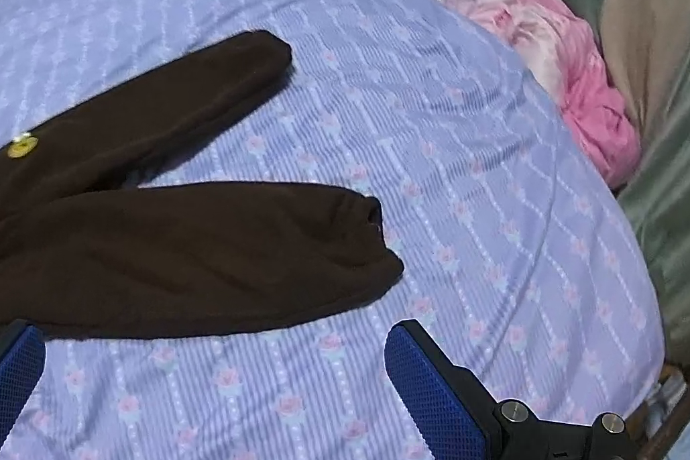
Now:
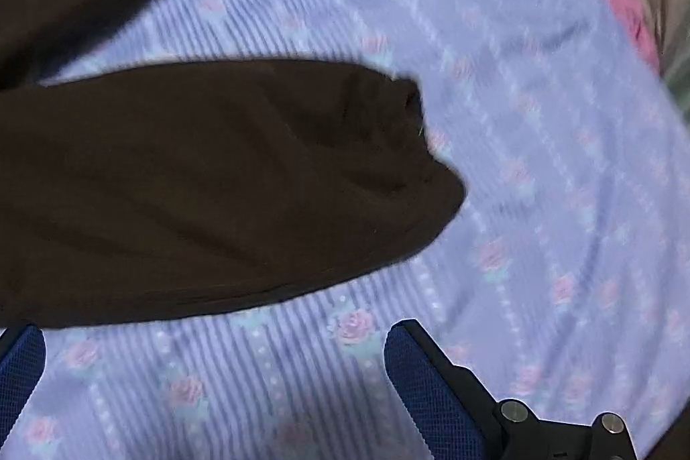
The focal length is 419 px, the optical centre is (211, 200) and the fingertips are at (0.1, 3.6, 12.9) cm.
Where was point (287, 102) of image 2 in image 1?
[296, 213]
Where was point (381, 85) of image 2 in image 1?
[355, 203]
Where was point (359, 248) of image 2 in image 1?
[333, 297]
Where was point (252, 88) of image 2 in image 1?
[276, 203]
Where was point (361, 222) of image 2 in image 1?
[335, 283]
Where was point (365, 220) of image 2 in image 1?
[338, 283]
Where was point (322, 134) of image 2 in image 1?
[316, 233]
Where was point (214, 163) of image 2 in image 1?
[253, 245]
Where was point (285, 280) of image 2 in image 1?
[290, 312]
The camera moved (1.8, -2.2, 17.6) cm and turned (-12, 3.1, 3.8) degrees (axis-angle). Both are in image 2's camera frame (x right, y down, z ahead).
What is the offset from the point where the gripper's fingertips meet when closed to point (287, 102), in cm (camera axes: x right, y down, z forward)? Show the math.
Match in image 1: (296, 213)
Lens distortion: too large to triangulate
Depth by eye ≈ 23.8 cm
Right of the camera ≈ 4.5 cm
Down from the camera ≈ -5.7 cm
Offset = (right, down, depth) - fingertips = (4.5, -5.7, 23.8) - (0.1, 3.6, 12.9) = (4.4, -9.3, 10.9) cm
Is that point where the fingertips would close? no
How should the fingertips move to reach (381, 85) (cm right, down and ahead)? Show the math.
Match in image 1: (355, 203)
Lens distortion: too large to triangulate
Depth by eye ≈ 23.7 cm
Right of the camera ≈ 10.5 cm
Down from the camera ≈ -7.1 cm
Offset = (right, down, depth) - fingertips = (10.5, -7.1, 23.7) - (0.1, 3.6, 12.9) = (10.4, -10.7, 10.8) cm
Is that point where the fingertips would close? no
